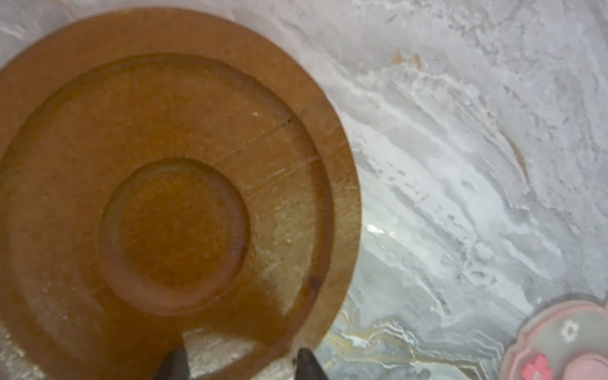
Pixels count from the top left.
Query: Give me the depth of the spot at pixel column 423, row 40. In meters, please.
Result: Close to 0.119m.
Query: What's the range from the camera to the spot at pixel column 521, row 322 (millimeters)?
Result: Depth: 160mm.
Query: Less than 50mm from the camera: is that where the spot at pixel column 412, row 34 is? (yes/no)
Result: No.
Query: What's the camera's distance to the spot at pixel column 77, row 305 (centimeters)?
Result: Estimated at 8.4cm.
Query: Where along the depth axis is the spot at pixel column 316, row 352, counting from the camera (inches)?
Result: It's 4.8in away.
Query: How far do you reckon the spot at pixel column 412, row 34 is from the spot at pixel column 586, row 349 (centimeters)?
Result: Approximately 15.1cm.
